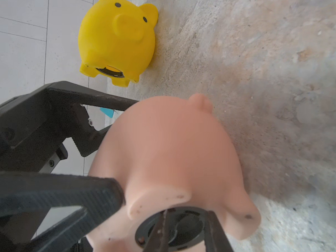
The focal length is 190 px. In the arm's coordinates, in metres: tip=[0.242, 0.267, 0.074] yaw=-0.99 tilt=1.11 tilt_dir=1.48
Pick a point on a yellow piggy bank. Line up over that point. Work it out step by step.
Yellow piggy bank: pixel (116, 31)
Where the gripper would land: (264, 199)
Offset right in the image ~ -0.150 m
Offset up in the image ~ 0.162 m
Image right, in the arm's axes = (cos(yaw), sin(yaw)) = (cos(-0.99), sin(-0.99)) = (0.549, -0.836)
Image up, in the arm's axes = (-sin(yaw), cos(yaw)) = (0.836, 0.549)
Move = offset right * image right + offset up * image up = -0.150 * (0.549, -0.836) + 0.162 * (0.836, 0.549) = (0.053, 0.214) m
New position = tip + move = (0.242, 0.267) + (0.053, 0.214) = (0.295, 0.481) m
Distance to move = sqrt(0.053**2 + 0.214**2) = 0.220 m
Lined up to begin with (within 0.02 m)? 0.220 >= 0.02, so no
